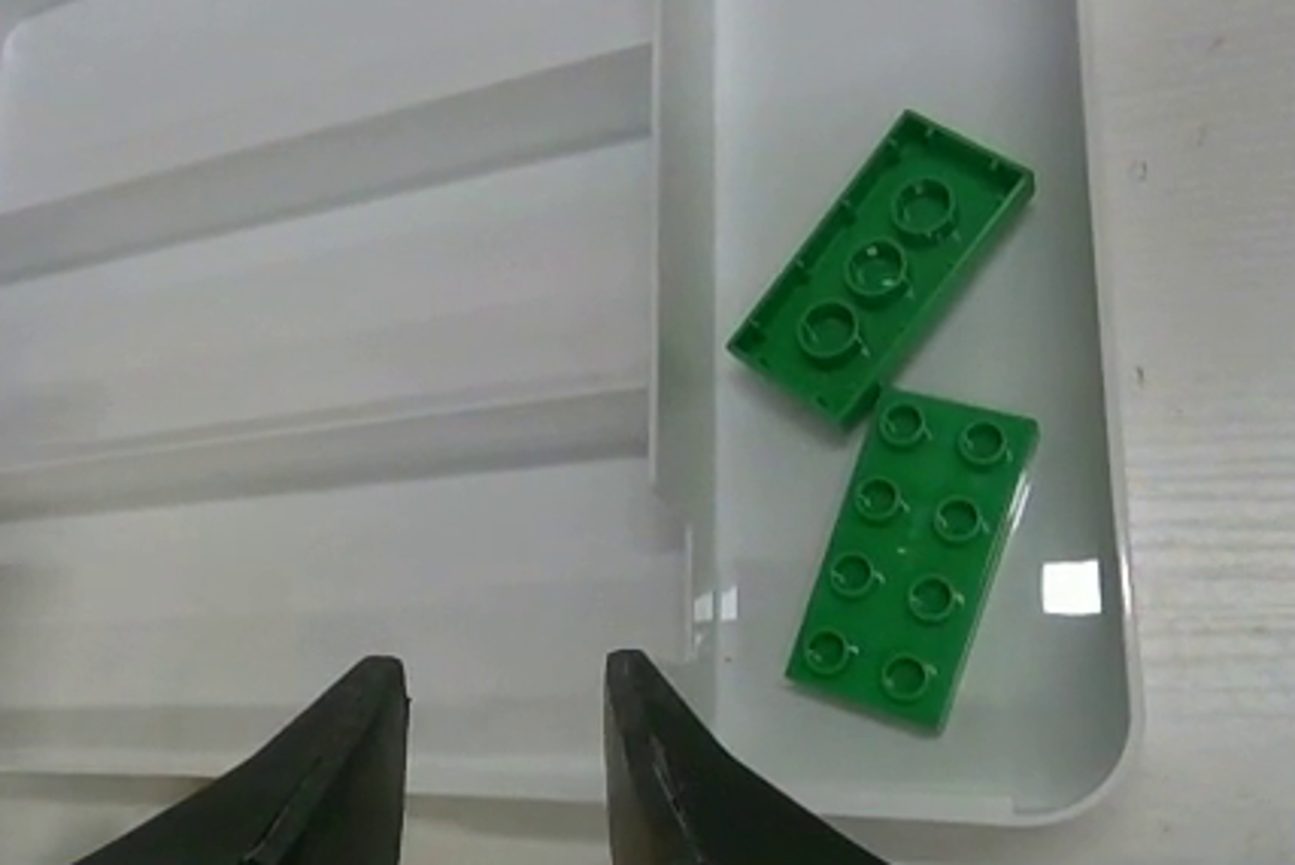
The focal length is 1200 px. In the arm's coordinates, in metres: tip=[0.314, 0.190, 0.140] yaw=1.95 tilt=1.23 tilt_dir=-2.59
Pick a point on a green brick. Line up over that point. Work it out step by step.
Green brick: pixel (908, 235)
Spot straight below the gripper: (767, 771)
Gap right in the image ≈ 0.042 m
Gap up in the image ≈ 0.105 m
Image right, in the arm's axes = (cos(yaw), sin(yaw)) = (cos(1.95), sin(1.95)) = (-0.370, 0.929)
Image up, in the arm's axes = (-sin(yaw), cos(yaw)) = (-0.929, -0.370)
Move = gap right · image right + gap up · image up = 0.042 · (-0.370, 0.929) + 0.105 · (-0.929, -0.370) = (-0.113, 0.000) m
Goal = tip + move = (0.314, 0.190) + (-0.113, 0.000) = (0.201, 0.190) m
Distance to move = √((-0.113)² + 0.000²) = 0.113 m
Lined up before moving (within 0.02 m)? 0.113 ≥ 0.02, so no
